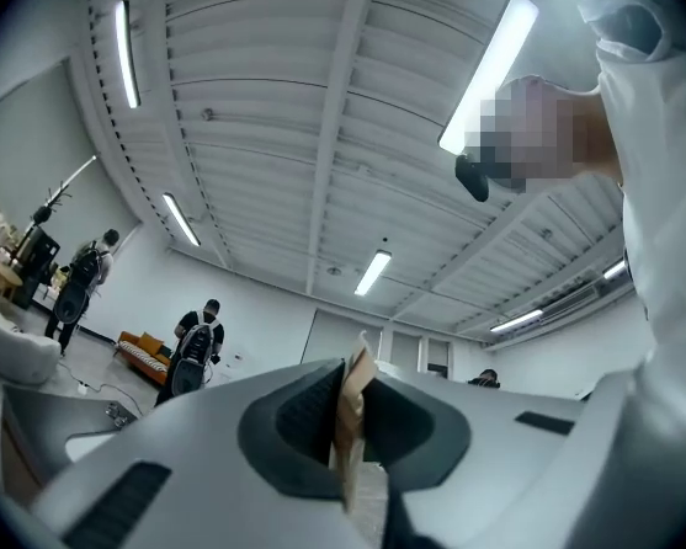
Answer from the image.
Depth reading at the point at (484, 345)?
roughly 427 cm
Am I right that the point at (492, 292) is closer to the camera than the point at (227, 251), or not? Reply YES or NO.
YES
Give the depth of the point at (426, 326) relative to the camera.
roughly 401 cm
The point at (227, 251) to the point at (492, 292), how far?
roughly 508 cm
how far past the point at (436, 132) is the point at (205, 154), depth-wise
roughly 53 cm
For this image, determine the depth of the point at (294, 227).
roughly 251 cm
